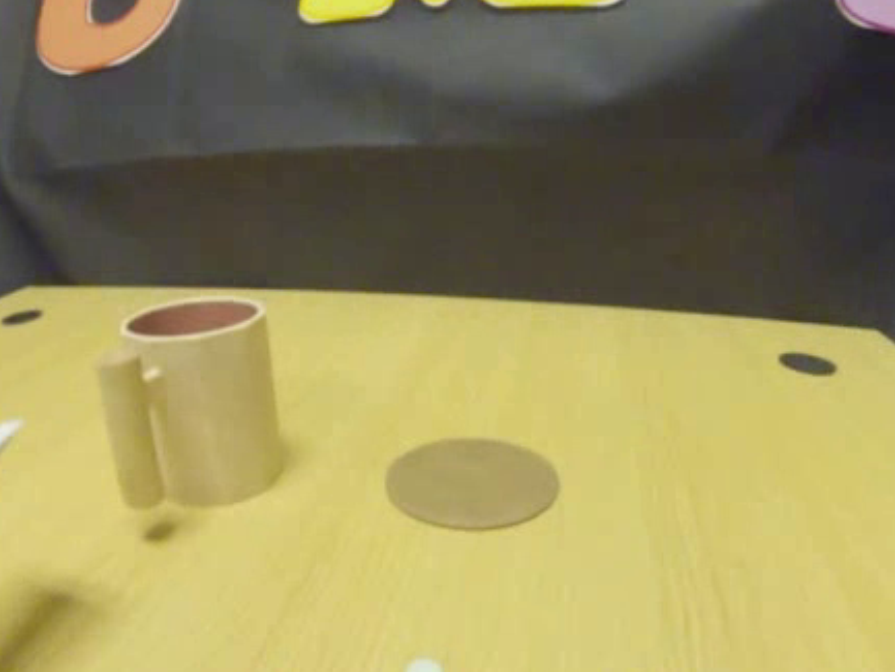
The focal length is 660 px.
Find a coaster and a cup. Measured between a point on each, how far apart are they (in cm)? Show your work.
Coaster: at (470, 482), depth ≈ 35.9 cm
Cup: at (184, 379), depth ≈ 29.9 cm
Gap in the image plane ≈ 15.1 cm
Depth gap = 35.9 - 29.9 = 6.0 cm
Distance = √(gap in the image plane² + depth gap²) = √(15.1² + 6.0²) = 16.2 cm
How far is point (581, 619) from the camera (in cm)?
25.8
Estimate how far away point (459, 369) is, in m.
0.526
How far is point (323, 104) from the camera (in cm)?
64.4
